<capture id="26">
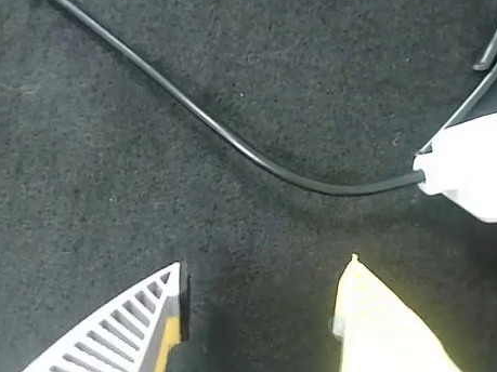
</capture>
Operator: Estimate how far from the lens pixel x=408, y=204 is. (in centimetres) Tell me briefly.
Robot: Maybe 14.1cm.
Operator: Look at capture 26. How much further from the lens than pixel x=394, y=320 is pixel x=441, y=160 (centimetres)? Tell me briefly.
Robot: 2.5cm, approximately.
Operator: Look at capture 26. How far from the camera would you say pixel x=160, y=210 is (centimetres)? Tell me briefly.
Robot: I'd say 14.1cm.
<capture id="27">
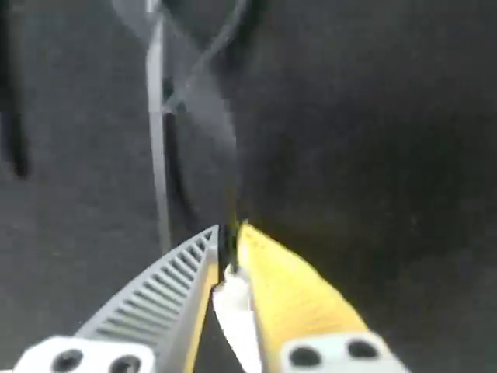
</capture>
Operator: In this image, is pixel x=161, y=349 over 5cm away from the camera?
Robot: Yes.
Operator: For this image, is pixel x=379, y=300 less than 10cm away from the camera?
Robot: No.
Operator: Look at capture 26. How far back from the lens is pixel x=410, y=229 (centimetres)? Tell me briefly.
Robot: Somewhere near 14.0cm.
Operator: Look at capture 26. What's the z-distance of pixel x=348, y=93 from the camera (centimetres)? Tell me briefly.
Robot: The depth is 14.6cm.
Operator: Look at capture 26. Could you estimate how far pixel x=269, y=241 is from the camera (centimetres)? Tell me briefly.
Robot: Pixel x=269, y=241 sits about 14.0cm away.
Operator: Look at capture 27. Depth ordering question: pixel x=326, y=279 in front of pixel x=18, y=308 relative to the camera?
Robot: Yes.
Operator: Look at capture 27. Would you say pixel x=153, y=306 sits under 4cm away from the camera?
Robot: No.
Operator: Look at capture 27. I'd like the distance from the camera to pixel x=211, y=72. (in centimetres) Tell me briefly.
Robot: I'd say 11.7cm.
